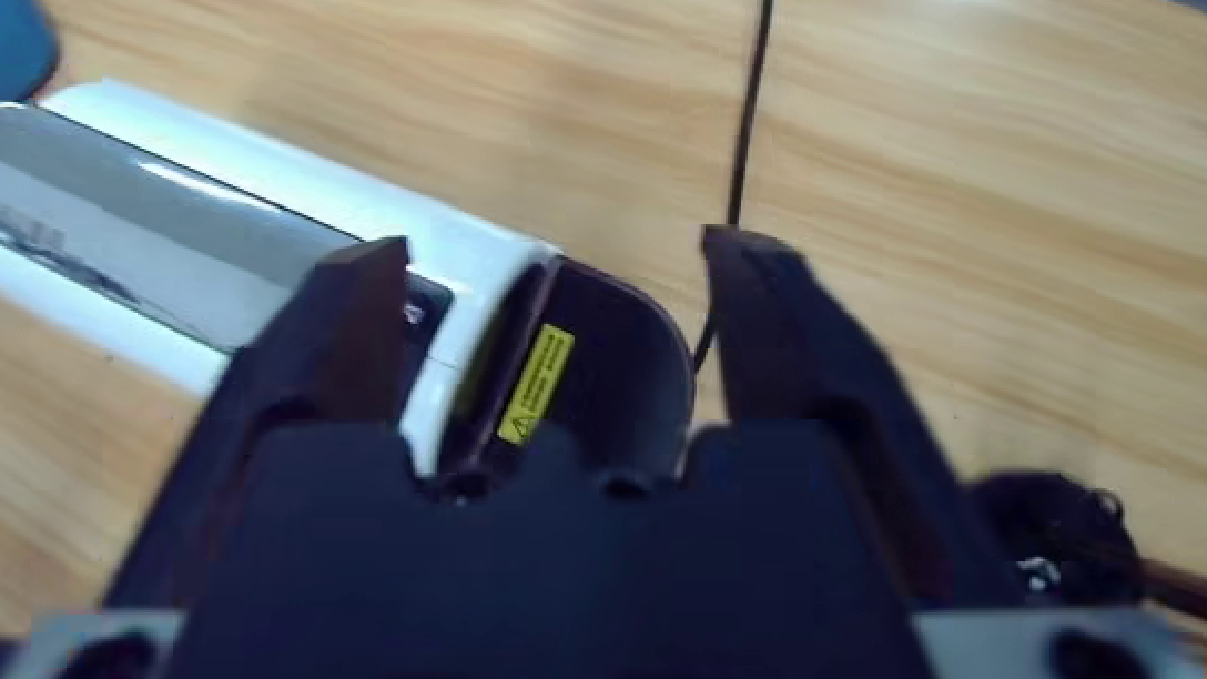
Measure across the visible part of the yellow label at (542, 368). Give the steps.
Real span ≈ 4.6 cm
Endpoints: (511, 443), (560, 328)
Span in pixels = √((560 - 511)² + (443 - 328)²) = 125 px
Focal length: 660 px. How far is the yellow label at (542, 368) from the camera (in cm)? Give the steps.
Depth = focal length · real span / span in pixels = 660 · 4.6 / 125 = 24.3 cm
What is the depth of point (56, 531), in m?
0.44
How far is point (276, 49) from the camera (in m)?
0.48
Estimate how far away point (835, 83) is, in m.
0.42
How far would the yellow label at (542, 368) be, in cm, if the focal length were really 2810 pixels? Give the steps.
Depth = focal length · real span / span in pixels = 2810 · 4.6 / 125 = 103.4 cm
